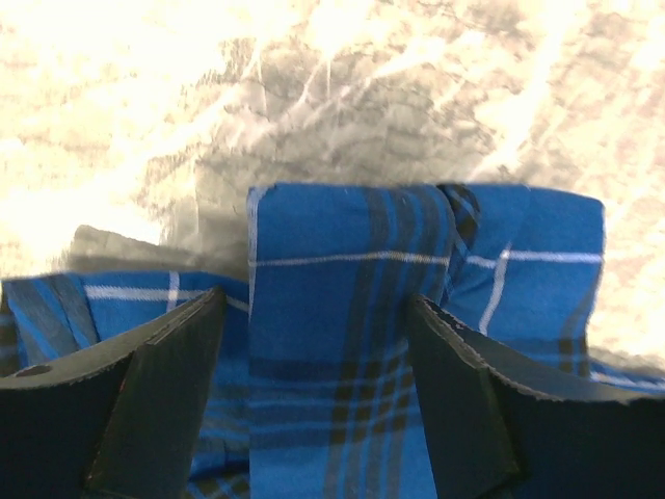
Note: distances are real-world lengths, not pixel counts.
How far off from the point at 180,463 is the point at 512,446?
0.285 feet

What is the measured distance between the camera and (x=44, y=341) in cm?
12.5

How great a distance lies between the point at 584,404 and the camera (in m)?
0.04

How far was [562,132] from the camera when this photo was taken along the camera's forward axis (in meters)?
0.17

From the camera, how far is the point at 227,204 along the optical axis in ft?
0.49

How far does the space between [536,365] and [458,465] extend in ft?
0.09

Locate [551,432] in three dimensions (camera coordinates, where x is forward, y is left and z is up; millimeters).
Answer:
(53, -29, -24)

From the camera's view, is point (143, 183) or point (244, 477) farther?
point (244, 477)

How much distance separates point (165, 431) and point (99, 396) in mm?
34

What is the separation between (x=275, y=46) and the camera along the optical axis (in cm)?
13.5

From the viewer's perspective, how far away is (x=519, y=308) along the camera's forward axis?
164 millimetres

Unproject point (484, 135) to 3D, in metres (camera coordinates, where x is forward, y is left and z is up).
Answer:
(0.161, -0.061, 0.046)

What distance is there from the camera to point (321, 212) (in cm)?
13.0

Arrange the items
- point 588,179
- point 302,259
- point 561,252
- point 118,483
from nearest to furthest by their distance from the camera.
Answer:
point 118,483, point 302,259, point 561,252, point 588,179

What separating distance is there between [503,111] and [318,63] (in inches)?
2.96

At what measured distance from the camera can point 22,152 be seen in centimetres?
13.1

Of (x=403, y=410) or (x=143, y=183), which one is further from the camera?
(x=403, y=410)

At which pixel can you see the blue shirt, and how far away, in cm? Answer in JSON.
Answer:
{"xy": [343, 312], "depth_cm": 14.3}
